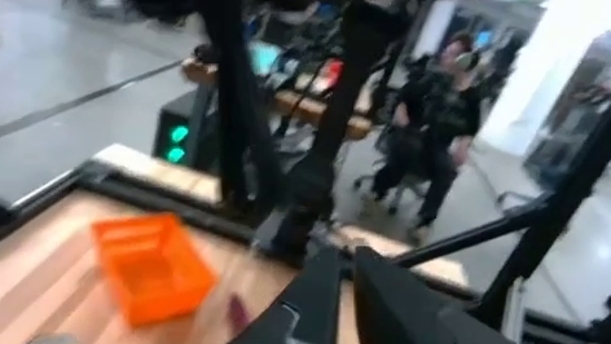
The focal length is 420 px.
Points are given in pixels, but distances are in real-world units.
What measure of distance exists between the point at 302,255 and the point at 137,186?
1.038 ft

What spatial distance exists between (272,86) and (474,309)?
49.90 inches

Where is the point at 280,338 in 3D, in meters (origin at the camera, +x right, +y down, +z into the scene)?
(-0.004, 0.024, 0.060)

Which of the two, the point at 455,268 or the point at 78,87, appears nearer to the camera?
the point at 455,268

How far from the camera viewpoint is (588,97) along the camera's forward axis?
4196 mm

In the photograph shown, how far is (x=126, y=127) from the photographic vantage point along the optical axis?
10.089ft

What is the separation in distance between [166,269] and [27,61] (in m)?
3.776

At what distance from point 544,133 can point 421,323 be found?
5.046 meters

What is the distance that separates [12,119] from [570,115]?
4853mm

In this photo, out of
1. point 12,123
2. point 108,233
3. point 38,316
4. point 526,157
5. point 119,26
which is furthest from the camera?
point 119,26

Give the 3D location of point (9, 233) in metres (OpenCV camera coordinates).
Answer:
(-0.397, 0.083, 0.563)

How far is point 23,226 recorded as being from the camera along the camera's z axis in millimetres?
582

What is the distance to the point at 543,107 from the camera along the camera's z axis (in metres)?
4.400

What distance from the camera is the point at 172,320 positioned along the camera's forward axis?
51.8 cm

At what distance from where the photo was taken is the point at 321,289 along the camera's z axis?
0.256 ft

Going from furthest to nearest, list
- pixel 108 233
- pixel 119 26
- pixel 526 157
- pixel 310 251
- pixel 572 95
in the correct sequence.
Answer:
pixel 119 26, pixel 526 157, pixel 572 95, pixel 310 251, pixel 108 233

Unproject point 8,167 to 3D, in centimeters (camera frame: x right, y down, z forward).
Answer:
(-155.1, -2.2, 220.9)

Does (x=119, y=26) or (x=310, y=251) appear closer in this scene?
(x=310, y=251)

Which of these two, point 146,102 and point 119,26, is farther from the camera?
point 119,26

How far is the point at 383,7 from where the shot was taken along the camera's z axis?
1.823 ft

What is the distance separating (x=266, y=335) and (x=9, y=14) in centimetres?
557.1

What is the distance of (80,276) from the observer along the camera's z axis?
535 mm

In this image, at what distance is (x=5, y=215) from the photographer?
1.816 feet
